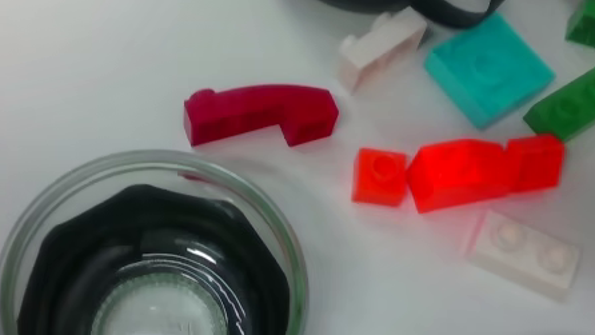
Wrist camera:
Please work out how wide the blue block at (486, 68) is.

The span of the blue block at (486, 68) from edge to edge is 32 mm.

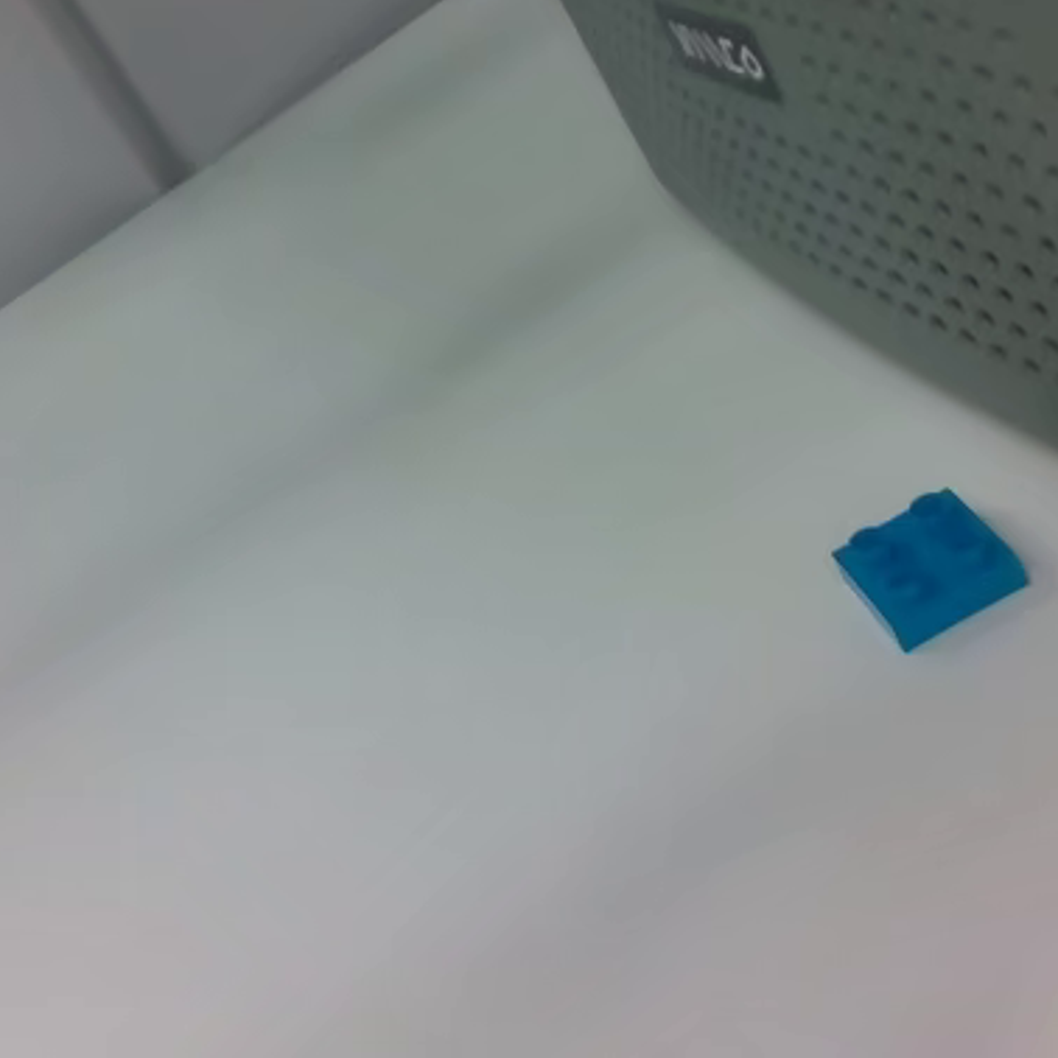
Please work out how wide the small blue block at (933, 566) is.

The span of the small blue block at (933, 566) from edge to edge is 31 mm.

